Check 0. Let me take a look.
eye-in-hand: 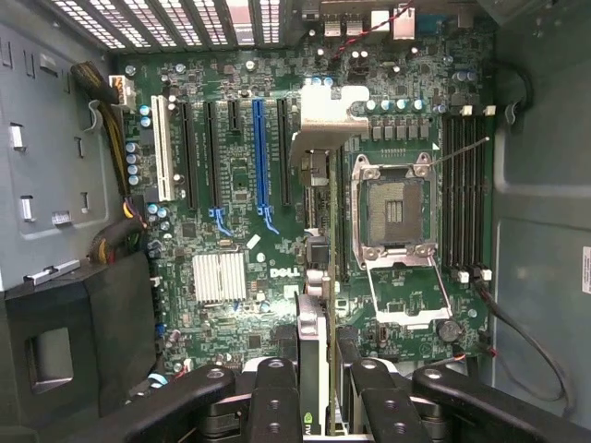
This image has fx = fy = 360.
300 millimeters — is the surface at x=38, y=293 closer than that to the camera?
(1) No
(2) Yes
(2)
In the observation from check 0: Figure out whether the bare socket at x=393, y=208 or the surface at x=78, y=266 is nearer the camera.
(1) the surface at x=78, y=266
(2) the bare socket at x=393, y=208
(1)
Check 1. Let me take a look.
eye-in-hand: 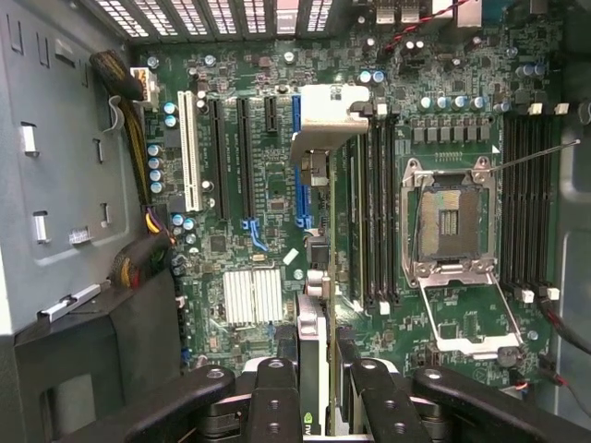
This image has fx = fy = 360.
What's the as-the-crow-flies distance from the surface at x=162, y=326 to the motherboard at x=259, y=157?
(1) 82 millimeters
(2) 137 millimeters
(2)
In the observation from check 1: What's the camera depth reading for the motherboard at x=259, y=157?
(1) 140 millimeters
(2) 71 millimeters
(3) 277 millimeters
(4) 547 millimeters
(3)
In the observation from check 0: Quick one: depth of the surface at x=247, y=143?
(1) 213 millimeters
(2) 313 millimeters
(2)
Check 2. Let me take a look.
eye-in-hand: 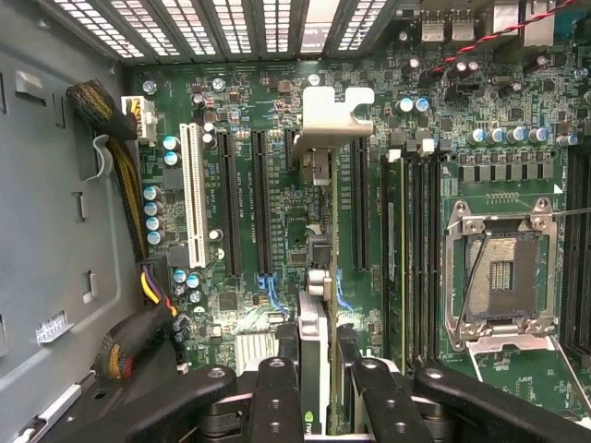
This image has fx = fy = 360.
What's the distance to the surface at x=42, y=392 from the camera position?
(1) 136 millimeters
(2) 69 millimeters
(1)
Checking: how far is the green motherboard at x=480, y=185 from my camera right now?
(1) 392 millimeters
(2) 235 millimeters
(2)
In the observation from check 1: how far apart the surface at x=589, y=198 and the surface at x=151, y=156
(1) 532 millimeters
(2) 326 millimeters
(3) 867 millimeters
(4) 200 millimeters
(2)
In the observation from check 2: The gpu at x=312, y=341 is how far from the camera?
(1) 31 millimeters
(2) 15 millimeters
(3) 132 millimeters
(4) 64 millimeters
(3)
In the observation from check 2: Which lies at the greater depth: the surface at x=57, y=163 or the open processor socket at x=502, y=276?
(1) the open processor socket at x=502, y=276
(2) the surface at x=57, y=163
(1)
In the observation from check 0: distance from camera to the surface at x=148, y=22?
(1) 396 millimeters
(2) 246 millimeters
(2)
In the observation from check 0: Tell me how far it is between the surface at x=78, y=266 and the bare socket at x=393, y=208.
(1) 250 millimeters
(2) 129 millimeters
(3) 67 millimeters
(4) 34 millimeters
(1)
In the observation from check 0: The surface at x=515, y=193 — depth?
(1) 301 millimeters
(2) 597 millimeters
(1)
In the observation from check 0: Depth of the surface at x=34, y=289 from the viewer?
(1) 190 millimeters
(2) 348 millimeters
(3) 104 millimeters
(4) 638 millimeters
(1)
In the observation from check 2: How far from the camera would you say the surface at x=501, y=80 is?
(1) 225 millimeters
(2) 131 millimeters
(1)
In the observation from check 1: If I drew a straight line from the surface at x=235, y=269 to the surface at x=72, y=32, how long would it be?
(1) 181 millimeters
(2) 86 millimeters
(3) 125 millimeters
(1)
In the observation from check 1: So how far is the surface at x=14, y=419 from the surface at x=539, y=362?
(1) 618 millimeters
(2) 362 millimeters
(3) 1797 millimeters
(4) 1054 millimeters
(2)
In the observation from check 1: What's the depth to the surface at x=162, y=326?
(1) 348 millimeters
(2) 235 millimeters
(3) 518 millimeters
(2)
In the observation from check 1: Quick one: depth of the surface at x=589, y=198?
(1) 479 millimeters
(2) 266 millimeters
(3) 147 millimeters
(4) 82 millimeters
(2)
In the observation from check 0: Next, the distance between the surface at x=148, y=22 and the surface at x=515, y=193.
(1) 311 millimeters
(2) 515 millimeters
(1)
